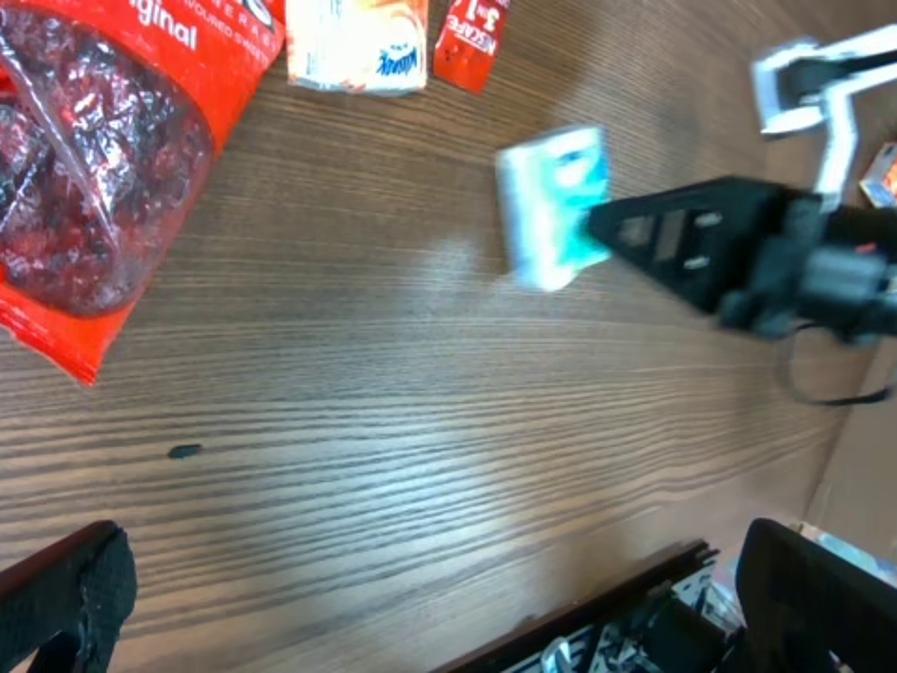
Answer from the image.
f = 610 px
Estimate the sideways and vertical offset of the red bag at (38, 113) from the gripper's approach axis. 3.5 inches to the left, then 2.3 inches up
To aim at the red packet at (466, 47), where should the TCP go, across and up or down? 0.5 inches to the right, then 2.8 inches up
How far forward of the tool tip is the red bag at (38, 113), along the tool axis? approx. 2.9 inches
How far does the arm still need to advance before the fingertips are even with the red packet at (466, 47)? approx. 8.6 inches
